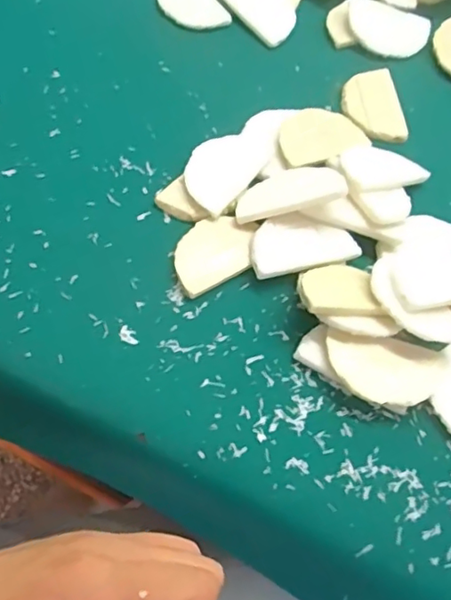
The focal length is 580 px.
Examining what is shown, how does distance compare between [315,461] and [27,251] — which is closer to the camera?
[315,461]

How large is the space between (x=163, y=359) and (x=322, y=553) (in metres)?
0.14

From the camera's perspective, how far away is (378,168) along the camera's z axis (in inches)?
16.30

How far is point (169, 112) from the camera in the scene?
437mm

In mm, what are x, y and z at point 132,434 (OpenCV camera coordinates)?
(-52, 75, 318)

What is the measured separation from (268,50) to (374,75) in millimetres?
85

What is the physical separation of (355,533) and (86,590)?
0.17 metres

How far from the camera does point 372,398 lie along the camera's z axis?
0.34m

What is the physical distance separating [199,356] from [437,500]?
0.15 metres

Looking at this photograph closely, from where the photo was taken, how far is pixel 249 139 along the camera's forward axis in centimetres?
42.0

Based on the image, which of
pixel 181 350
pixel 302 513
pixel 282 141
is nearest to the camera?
pixel 302 513

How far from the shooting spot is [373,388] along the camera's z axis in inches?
13.26

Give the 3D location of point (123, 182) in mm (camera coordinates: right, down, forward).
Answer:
(-70, -80, 399)

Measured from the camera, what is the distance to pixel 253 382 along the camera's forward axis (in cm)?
34.1

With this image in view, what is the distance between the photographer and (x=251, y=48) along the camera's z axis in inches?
18.59

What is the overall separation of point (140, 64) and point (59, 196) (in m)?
0.14

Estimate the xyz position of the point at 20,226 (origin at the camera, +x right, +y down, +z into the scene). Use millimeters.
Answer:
(-133, -48, 373)

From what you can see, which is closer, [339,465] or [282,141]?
[339,465]

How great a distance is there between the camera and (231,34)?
18.75 inches

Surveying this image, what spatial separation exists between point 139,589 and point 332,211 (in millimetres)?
263

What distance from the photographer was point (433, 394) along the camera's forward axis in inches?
13.40

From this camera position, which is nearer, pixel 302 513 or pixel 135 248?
pixel 302 513

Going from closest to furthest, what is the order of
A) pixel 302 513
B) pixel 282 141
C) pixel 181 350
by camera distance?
1. pixel 302 513
2. pixel 181 350
3. pixel 282 141
